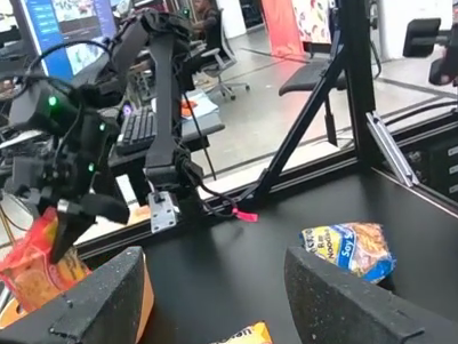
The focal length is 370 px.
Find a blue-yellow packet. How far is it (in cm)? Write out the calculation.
Location: (350, 245)
Edges: (320, 226), (394, 263)
Size in pixels = √((394 - 320)² + (263 - 226)²) = 83 px
True size ≈ 10.8 cm
Depth = focal length · true size / size in pixels = 370 · 10.8 / 83 = 48.1 cm
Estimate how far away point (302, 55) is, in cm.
503.7
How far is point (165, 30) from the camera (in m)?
0.645
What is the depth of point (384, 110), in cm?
284.9
